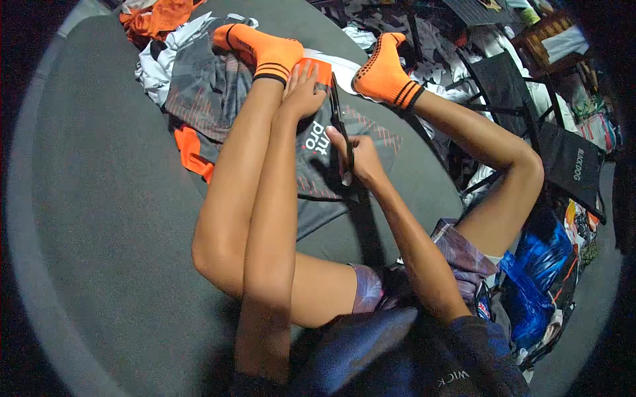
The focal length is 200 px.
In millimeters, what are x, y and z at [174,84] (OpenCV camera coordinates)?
(-343, -283, 333)

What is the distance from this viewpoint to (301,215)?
0.403 metres

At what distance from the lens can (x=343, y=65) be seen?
378mm

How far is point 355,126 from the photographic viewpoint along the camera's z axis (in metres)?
0.384

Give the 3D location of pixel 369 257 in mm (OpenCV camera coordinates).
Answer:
(109, 118, 414)

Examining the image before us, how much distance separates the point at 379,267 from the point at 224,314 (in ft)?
1.054

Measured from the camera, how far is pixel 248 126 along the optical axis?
0.302 metres

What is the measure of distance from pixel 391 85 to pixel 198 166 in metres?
0.437

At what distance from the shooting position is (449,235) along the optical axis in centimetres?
38.5

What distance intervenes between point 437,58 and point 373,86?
827 mm

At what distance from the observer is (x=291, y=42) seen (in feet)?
1.118

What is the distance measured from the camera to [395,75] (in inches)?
13.52

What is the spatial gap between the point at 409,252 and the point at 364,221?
12.7 cm

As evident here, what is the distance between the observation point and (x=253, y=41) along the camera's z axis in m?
0.310

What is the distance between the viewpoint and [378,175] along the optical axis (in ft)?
1.035

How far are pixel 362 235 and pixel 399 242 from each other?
104mm

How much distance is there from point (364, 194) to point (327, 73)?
0.272 metres

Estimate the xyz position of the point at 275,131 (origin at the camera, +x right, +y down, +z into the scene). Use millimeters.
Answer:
(-67, -114, 306)
